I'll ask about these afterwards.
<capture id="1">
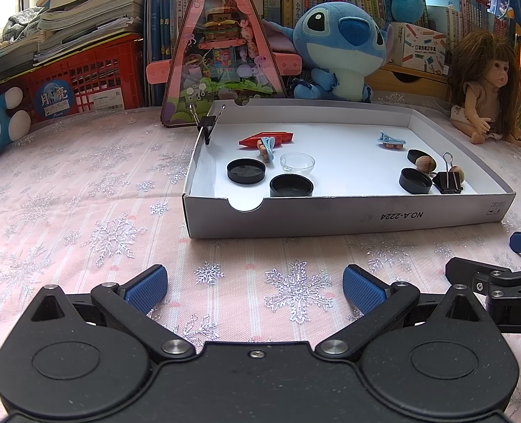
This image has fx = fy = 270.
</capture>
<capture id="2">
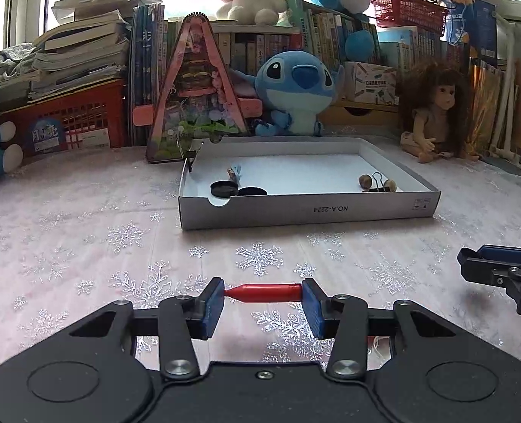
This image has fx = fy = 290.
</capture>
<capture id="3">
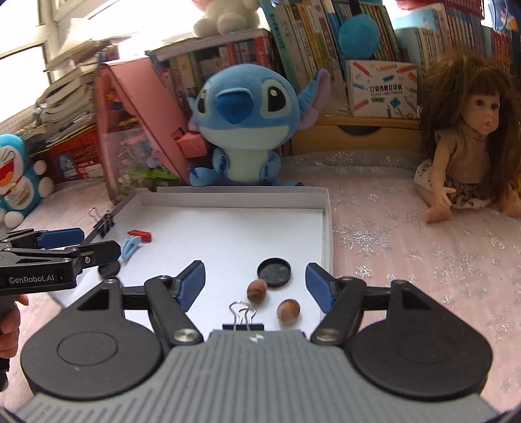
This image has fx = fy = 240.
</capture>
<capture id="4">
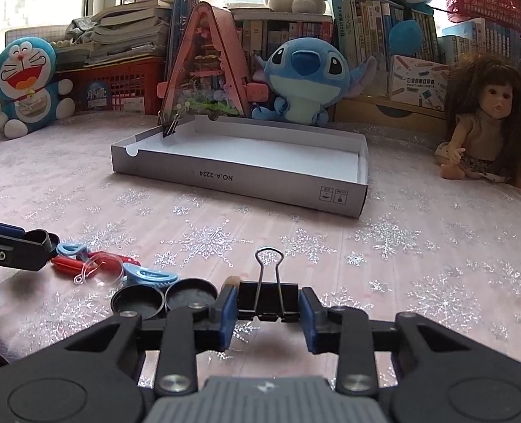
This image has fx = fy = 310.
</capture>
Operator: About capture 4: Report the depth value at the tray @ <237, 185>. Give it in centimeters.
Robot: 31.8cm
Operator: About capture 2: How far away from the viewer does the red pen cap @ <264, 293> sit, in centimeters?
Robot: 14.9cm
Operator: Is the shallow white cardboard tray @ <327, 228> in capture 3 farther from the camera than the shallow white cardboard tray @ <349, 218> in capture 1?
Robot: yes
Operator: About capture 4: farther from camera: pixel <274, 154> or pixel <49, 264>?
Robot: pixel <274, 154>
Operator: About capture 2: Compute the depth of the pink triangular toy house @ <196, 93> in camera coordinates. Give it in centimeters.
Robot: 43.3cm
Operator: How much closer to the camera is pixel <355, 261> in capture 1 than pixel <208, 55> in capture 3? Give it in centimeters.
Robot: 20.7cm
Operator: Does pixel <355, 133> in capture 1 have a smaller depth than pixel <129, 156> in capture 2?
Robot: yes
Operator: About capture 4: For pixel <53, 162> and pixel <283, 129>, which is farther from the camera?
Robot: pixel <283, 129>
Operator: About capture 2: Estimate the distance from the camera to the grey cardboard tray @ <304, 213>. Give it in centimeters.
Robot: 27.7cm
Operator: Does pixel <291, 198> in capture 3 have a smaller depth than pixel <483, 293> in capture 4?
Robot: no
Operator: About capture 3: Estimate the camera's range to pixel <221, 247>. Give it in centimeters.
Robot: 27.5cm
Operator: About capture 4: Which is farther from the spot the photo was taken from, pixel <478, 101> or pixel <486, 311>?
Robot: pixel <478, 101>
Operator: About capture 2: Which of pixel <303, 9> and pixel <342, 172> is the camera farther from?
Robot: pixel <303, 9>
